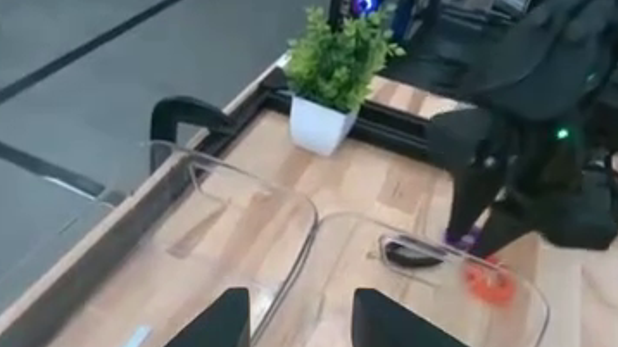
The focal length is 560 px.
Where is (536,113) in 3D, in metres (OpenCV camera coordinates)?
(0.147, -0.039, 0.385)

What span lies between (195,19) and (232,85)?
74.1 centimetres

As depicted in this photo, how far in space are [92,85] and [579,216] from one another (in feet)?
7.650

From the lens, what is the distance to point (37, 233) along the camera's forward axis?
5.382 ft

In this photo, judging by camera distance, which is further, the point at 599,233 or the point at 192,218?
the point at 192,218

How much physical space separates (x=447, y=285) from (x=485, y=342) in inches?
2.66

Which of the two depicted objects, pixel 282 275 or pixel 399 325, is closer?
pixel 399 325

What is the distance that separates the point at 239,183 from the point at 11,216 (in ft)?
4.529

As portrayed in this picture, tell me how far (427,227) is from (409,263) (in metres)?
0.068

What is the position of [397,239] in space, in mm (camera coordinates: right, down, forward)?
(90, 69, 584)

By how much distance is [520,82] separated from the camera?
1.249 ft

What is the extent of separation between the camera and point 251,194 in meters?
0.601

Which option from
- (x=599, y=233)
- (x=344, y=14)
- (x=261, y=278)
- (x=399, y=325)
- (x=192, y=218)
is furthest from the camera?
(x=344, y=14)

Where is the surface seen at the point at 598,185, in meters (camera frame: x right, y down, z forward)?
(0.328, 0.016, 0.671)

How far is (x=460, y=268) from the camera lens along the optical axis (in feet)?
1.853

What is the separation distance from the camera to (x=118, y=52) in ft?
8.832

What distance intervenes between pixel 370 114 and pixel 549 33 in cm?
37.9

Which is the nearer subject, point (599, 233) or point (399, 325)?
point (399, 325)

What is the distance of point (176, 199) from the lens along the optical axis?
57.4cm

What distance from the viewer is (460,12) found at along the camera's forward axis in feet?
10.125

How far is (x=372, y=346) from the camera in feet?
0.301

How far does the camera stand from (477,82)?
392mm

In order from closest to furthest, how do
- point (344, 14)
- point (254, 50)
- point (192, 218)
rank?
point (192, 218), point (344, 14), point (254, 50)
